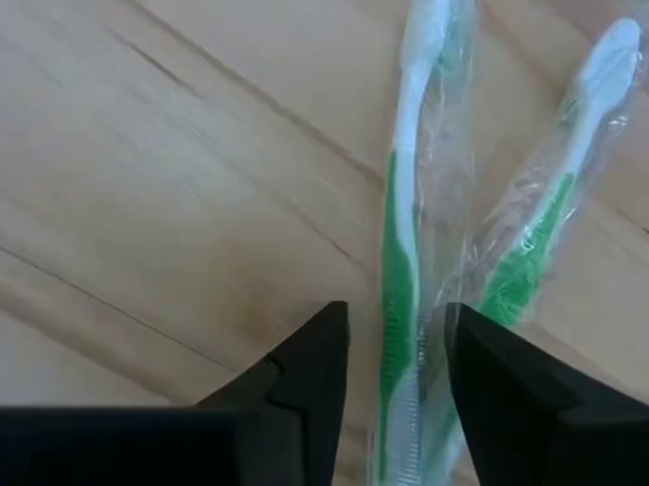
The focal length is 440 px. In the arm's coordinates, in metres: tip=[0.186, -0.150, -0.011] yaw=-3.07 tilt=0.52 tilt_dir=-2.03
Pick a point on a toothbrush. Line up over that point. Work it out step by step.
Toothbrush: pixel (395, 447)
Where the gripper would land: (396, 318)
Error right in the image: about 0.000 m
Error up in the image: about -0.031 m
Image right, in the arm's axes = (cos(yaw), sin(yaw)) = (cos(-3.07), sin(-3.07)) = (-0.997, -0.072)
Image up, in the arm's axes = (-sin(yaw), cos(yaw)) = (0.072, -0.997)
Move = error right * image right + error up * image up = 0.000 * (-0.997, -0.072) + (-0.031) * (0.072, -0.997) = (-0.002, 0.031) m
Target = tip + move = (0.186, -0.150) + (-0.002, 0.031) = (0.184, -0.119) m
Distance to move = sqrt((-0.002)^2 + 0.031^2) = 0.031 m
Already lined up (within 0.02 m)? 0.031 >= 0.02, so no
